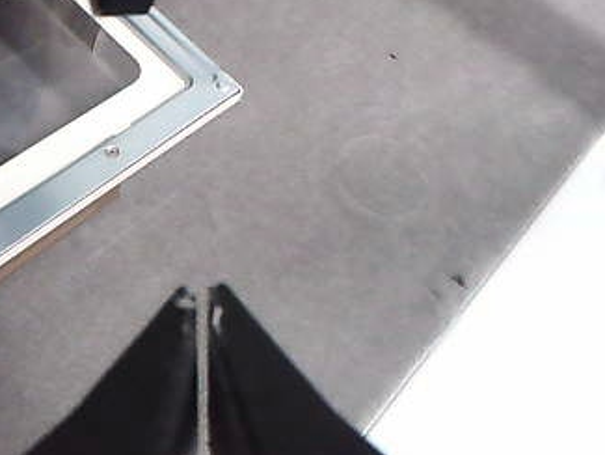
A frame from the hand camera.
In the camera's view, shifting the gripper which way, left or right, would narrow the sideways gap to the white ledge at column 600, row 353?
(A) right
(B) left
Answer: A
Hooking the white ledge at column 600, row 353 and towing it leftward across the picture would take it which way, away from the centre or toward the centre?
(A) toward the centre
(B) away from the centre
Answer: A
